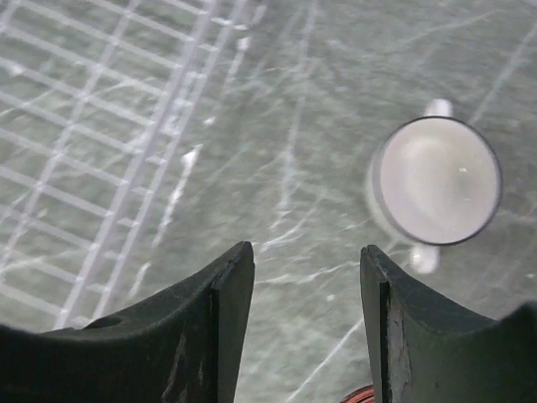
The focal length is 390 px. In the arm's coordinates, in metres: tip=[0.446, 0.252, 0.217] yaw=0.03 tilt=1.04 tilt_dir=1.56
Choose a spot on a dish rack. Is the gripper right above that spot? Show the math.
Dish rack: at (109, 52)
Going straight down, the gripper lands at: (302, 259)
Error right in the picture ≈ -0.182 m
Error up in the picture ≈ 0.189 m
Picture right, in the arm's axes = (cos(yaw), sin(yaw)) = (cos(0.03), sin(0.03)) = (1.000, 0.030)
Picture up, in the arm's axes = (-sin(yaw), cos(yaw)) = (-0.030, 1.000)
Move = error right × picture right + error up × picture up = -0.182 × (1.000, 0.030) + 0.189 × (-0.030, 1.000) = (-0.188, 0.184) m
Goal = tip + move = (0.446, 0.252) + (-0.188, 0.184) = (0.258, 0.436) m
Distance to move = √((-0.188)² + 0.184²) = 0.263 m
Lined up (within 0.02 m)? 0.263 ≥ 0.02, so no
